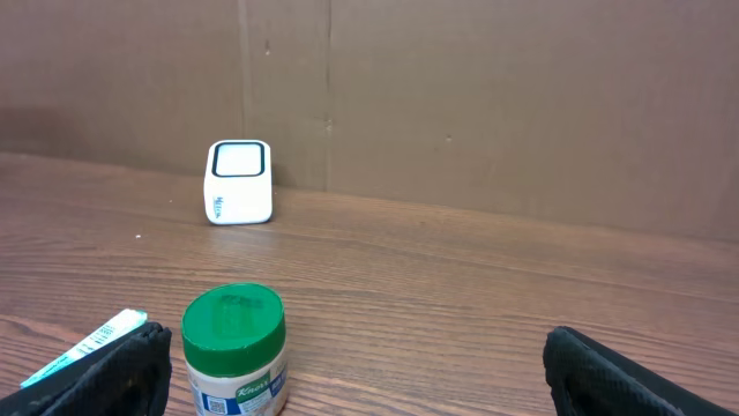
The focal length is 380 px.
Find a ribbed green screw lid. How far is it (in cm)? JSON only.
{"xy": [234, 316], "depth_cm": 24.7}
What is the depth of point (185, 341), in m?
0.229
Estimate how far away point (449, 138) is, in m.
0.586
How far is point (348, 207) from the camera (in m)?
0.609
